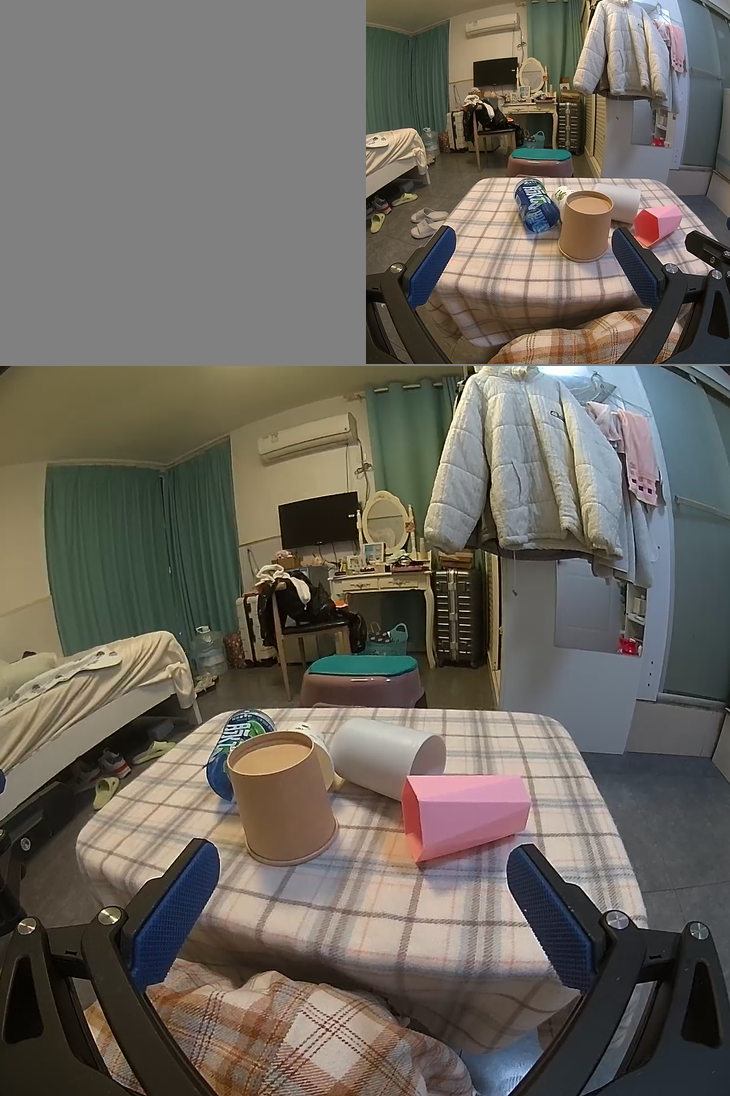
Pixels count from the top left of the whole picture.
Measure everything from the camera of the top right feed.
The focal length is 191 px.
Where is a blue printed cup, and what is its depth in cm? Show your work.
Pixel: (537, 209)
Opposite edges: (519, 214), (549, 196)
Size in pixels = sqrt((549 - 519)^2 + (214 - 196)^2) = 35 px
Actual size: about 6.3 cm
Distance = focal length * actual size / size in pixels = 191 * 6.3 / 35 = 34.4 cm
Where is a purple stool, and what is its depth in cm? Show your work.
Pixel: (540, 163)
Opposite edges: (508, 160), (572, 161)
Size in pixels = sqrt((572 - 508)^2 + (161 - 160)^2) = 64 px
Actual size: about 32.1 cm
Distance = focal length * actual size / size in pixels = 191 * 32.1 / 64 = 95.8 cm
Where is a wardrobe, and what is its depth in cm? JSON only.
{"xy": [629, 135], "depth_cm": 124.8}
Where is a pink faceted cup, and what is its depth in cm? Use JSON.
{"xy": [658, 220], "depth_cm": 25.8}
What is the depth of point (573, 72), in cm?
248.2
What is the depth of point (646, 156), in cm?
128.1
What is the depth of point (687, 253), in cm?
23.7
